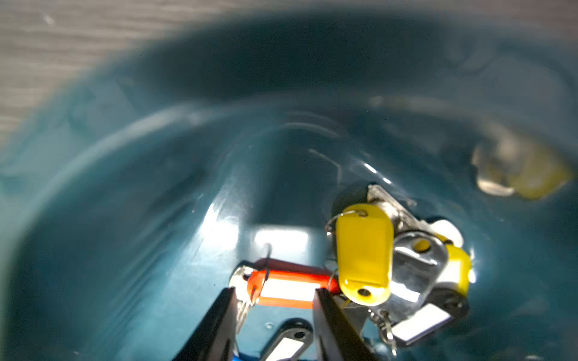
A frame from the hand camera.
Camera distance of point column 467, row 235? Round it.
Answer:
In this image, the depth of point column 467, row 235 is roughly 4in.
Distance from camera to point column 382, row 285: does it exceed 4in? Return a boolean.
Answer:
false
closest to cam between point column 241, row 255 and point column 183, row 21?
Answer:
Between point column 241, row 255 and point column 183, row 21, the one that comes first in depth is point column 183, row 21.
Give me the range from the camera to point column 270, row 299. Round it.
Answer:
The camera sees point column 270, row 299 at a depth of 4in.
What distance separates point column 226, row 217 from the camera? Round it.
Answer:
Point column 226, row 217 lies at roughly 4in from the camera.
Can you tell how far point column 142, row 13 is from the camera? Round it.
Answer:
In camera coordinates, point column 142, row 13 has a depth of 3in.
